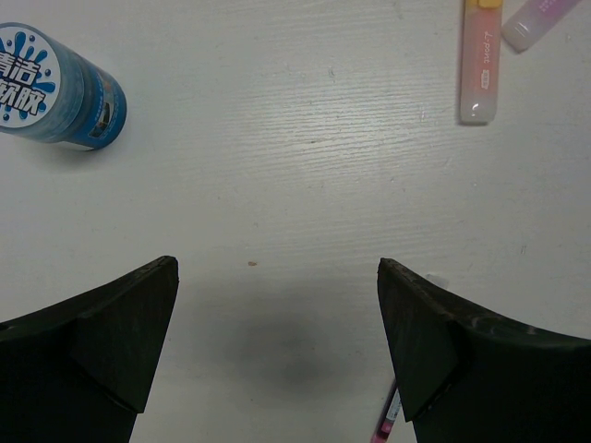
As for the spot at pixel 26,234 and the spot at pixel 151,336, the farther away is the spot at pixel 26,234.
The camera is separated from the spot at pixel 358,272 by 270 mm.
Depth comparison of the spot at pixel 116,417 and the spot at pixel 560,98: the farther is the spot at pixel 560,98.
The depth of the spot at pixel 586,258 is 259 mm.
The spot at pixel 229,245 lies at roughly 275 mm from the camera.
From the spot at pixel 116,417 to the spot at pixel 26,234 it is 252 mm.
